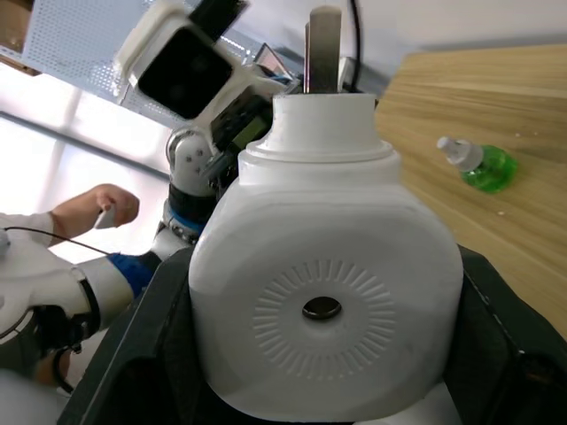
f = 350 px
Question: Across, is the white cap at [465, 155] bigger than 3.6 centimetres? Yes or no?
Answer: No

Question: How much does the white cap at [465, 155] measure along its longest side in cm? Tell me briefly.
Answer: 4.5 centimetres, roughly.

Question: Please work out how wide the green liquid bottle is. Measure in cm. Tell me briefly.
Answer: The green liquid bottle: about 3.9 centimetres.

